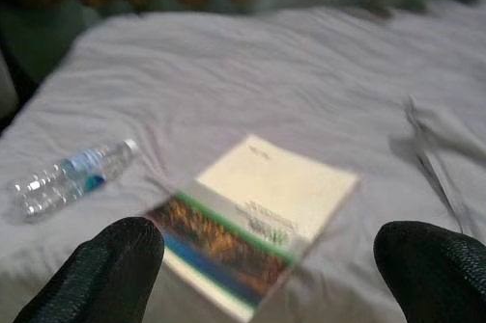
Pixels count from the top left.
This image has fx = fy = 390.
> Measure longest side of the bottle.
202mm
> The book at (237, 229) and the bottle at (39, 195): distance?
294mm
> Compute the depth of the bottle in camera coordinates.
567mm
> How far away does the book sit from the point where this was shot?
532mm
